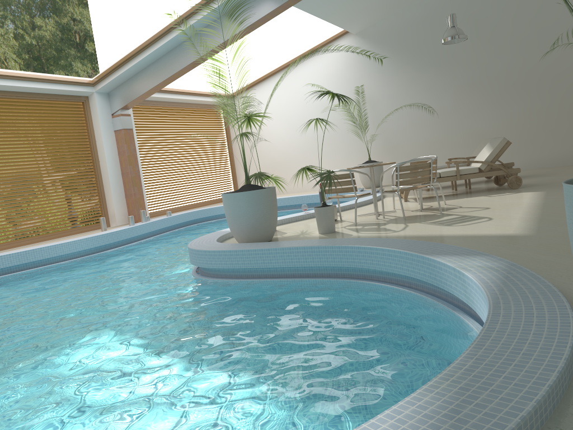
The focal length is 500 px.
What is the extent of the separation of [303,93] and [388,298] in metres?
11.4

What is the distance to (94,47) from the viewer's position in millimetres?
22270

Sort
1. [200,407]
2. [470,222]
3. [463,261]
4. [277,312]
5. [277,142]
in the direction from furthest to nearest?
[277,142]
[470,222]
[277,312]
[463,261]
[200,407]

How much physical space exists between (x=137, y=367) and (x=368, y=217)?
4476 mm

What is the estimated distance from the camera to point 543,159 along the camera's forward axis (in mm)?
11782

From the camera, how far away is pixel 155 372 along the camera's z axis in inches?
119

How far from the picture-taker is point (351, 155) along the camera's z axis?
1407 cm

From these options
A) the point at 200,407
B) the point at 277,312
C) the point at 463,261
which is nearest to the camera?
the point at 200,407

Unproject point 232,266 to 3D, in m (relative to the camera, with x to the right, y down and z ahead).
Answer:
(-0.57, 0.54, 5.27)

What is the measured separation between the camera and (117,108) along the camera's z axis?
11.4 metres

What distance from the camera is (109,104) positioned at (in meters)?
11.4

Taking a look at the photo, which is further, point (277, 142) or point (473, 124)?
point (277, 142)

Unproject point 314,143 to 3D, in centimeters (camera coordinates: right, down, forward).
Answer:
(81, -209, 1457)

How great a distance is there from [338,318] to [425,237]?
5.72ft

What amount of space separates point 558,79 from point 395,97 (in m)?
3.80

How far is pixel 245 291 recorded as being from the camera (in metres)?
4.75

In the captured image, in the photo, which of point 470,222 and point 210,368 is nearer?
point 210,368

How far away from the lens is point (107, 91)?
1134cm

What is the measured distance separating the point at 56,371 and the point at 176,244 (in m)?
5.65

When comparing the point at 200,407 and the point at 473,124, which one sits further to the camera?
the point at 473,124

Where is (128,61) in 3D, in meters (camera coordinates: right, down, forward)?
(-3.32, -3.23, 10.47)

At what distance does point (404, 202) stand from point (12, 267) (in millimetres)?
6484

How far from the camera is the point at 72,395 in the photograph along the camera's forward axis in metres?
2.85
